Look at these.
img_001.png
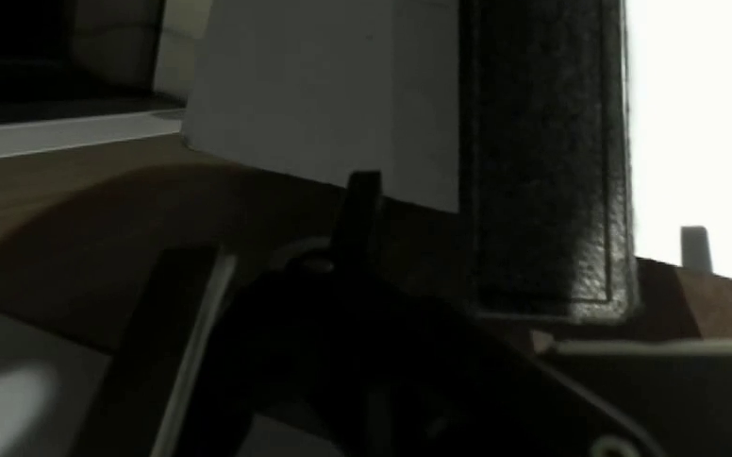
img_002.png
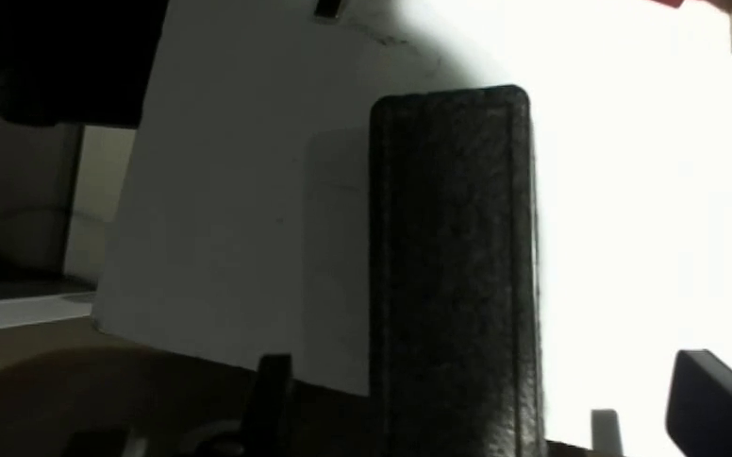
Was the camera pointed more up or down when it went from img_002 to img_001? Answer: down
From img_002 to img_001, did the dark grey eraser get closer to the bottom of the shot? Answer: no
